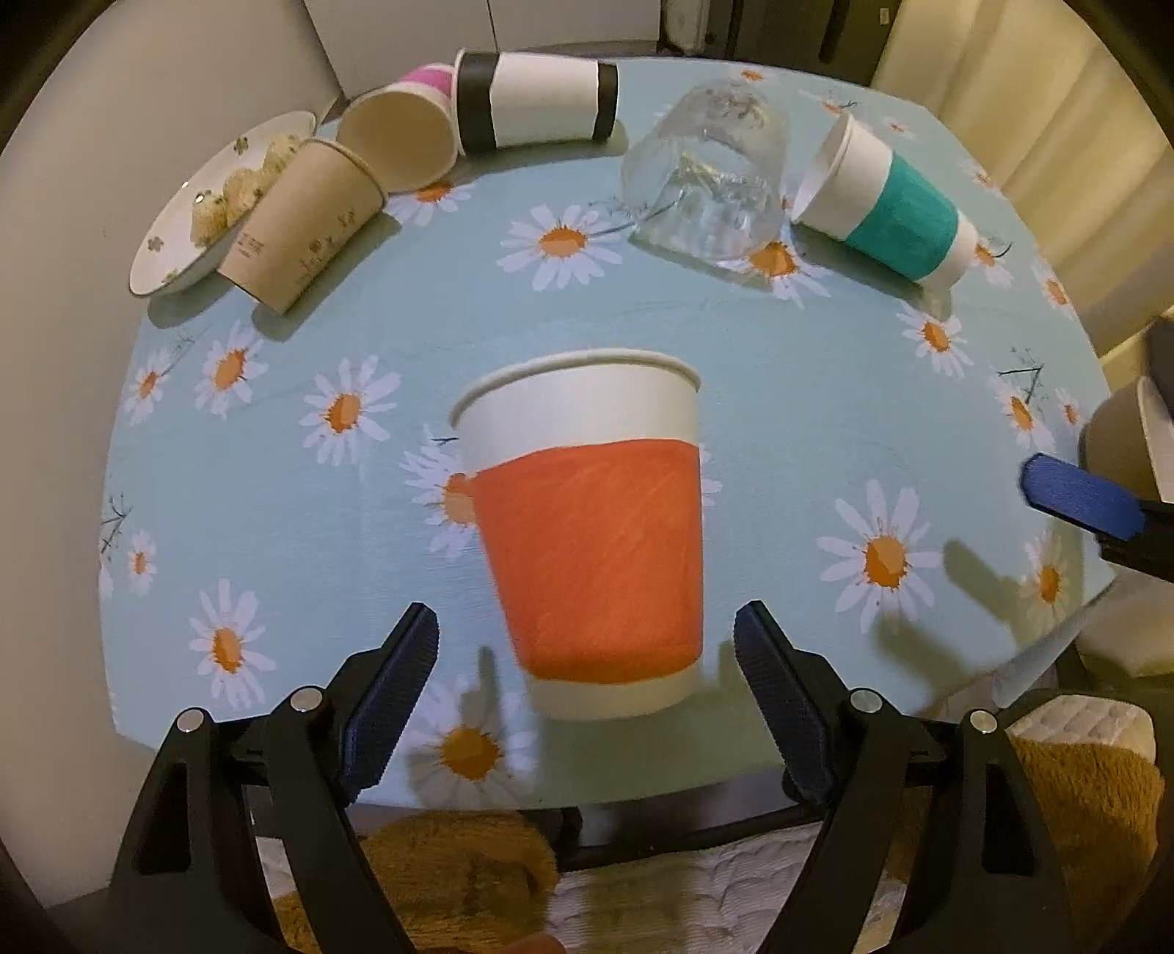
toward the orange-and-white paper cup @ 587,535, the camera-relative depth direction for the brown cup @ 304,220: closer
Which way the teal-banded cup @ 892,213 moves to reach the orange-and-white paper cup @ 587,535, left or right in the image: left.
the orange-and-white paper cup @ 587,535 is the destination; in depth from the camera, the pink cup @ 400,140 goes closer
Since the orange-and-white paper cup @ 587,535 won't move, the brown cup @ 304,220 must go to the right in the image to meet it.
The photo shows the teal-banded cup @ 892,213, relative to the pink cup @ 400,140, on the right.
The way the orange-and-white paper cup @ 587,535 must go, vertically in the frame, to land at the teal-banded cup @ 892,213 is up.
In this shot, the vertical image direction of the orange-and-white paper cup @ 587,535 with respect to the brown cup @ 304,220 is down.
